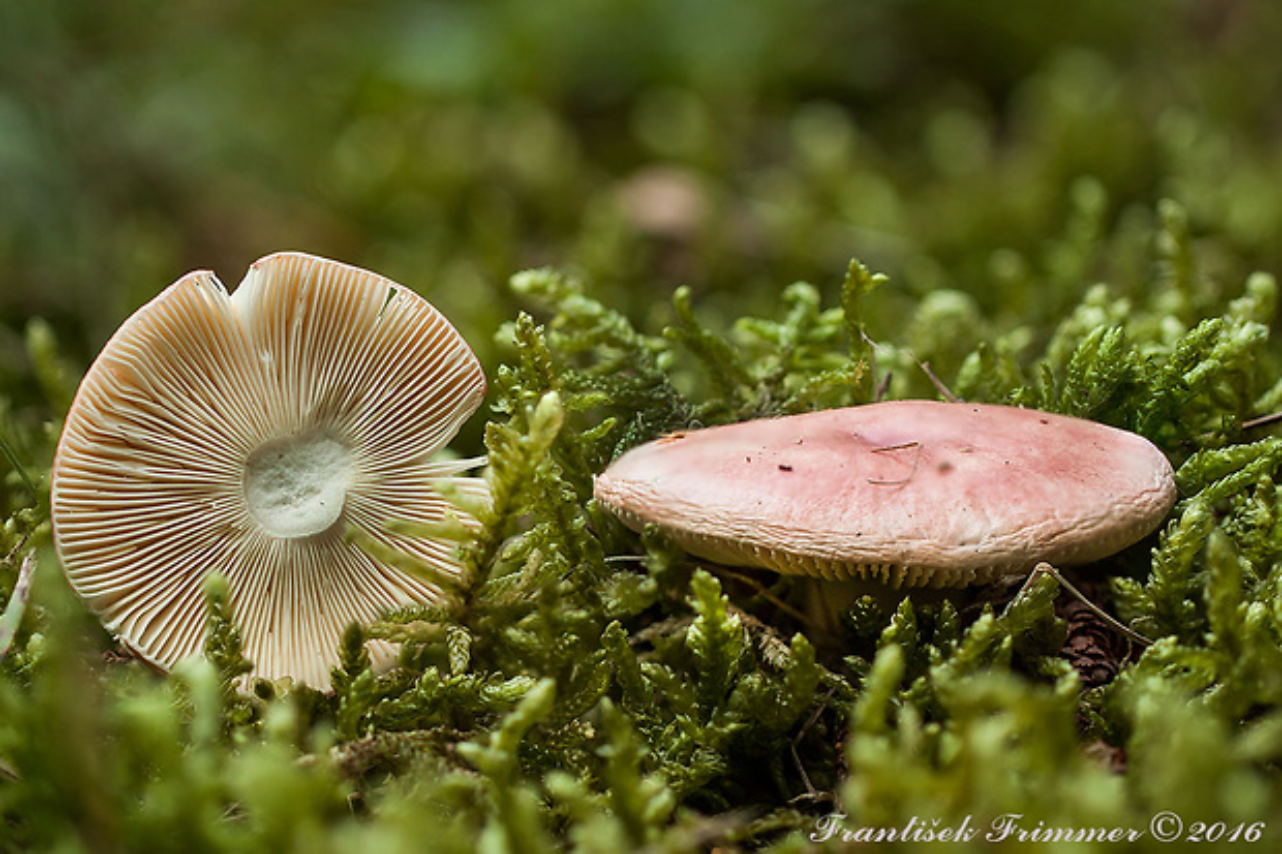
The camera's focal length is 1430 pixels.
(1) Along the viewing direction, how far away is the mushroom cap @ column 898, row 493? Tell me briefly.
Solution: 18.1 cm or so.
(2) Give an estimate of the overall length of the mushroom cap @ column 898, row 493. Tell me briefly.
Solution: 7.4 cm.
